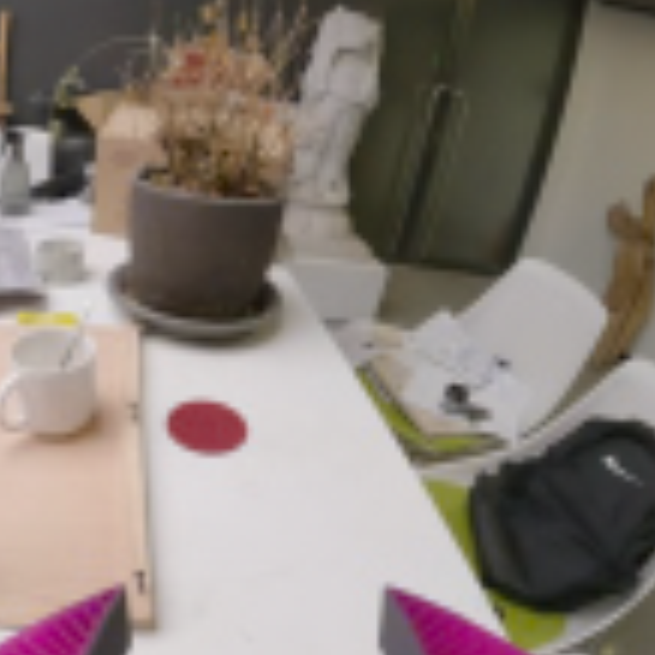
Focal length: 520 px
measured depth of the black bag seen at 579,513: 814 mm
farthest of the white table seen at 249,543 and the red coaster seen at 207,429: The red coaster
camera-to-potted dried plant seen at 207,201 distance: 635 mm
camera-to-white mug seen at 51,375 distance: 434 mm
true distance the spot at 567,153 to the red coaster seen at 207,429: 3976 mm
